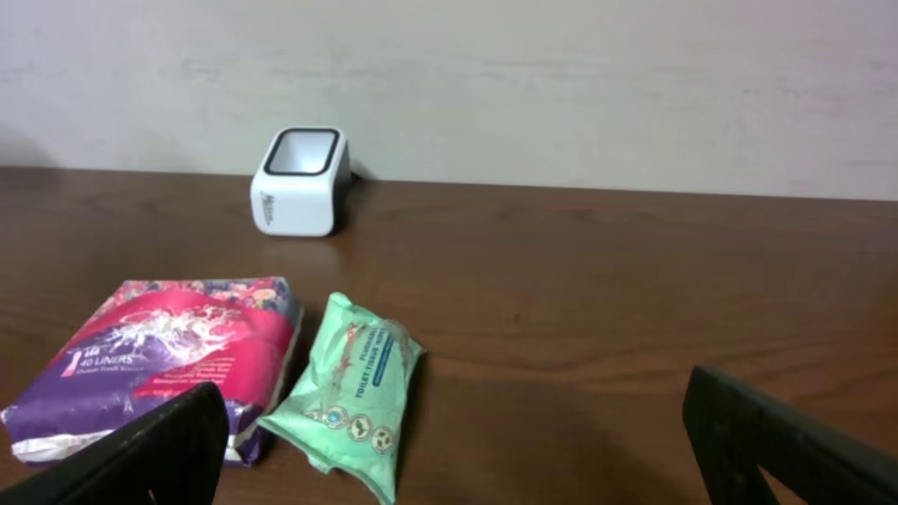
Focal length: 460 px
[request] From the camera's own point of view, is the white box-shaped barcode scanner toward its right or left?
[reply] left
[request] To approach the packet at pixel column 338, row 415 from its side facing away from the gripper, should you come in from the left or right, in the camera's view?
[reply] left
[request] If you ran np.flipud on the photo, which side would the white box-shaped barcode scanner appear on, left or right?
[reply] left
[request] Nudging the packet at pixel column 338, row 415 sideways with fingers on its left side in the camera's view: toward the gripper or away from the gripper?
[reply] toward the gripper
